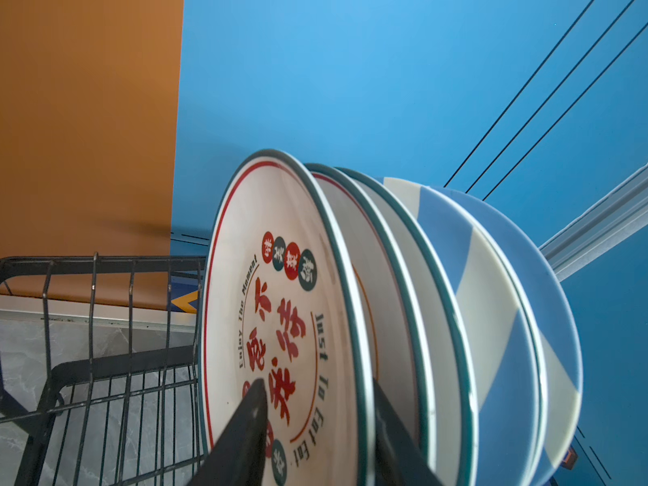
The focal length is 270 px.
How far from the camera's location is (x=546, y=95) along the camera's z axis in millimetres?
298

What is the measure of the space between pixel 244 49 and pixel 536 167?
1.239 ft

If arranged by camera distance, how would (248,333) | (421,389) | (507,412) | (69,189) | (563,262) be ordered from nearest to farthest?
(421,389) → (507,412) → (248,333) → (69,189) → (563,262)

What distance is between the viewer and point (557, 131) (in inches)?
13.08

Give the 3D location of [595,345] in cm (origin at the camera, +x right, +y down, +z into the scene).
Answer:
(40.8, 14.4, 43.1)

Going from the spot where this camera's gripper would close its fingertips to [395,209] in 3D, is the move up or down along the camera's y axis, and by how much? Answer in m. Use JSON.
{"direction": "up", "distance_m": 0.062}

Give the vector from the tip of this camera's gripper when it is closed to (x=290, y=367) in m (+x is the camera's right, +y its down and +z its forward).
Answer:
(-0.012, 0.009, 0.040)

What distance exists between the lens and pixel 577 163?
372 mm

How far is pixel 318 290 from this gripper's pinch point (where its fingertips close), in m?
0.034

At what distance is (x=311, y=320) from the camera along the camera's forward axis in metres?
0.120

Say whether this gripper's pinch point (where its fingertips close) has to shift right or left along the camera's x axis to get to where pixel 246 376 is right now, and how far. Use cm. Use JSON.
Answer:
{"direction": "left", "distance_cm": 4.6}

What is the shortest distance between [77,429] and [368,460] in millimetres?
410

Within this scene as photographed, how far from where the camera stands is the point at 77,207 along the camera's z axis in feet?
0.991

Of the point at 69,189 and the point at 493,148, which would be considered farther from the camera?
the point at 493,148

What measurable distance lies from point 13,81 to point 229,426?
0.324 metres

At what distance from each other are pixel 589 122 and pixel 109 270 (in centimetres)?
51.5

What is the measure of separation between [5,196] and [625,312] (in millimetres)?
795

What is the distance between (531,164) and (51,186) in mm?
568

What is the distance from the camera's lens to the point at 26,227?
0.309 meters

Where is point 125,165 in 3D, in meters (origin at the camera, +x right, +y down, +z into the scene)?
(-0.209, -0.076, 0.277)

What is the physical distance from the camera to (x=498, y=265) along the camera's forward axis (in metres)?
0.124

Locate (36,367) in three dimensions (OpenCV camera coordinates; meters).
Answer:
(-0.354, 0.144, 0.326)

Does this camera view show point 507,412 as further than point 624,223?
No

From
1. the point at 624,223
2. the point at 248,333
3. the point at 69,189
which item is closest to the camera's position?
the point at 248,333

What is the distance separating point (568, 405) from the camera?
0.135 metres

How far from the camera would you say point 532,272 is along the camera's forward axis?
0.490ft

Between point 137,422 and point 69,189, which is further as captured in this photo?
point 137,422
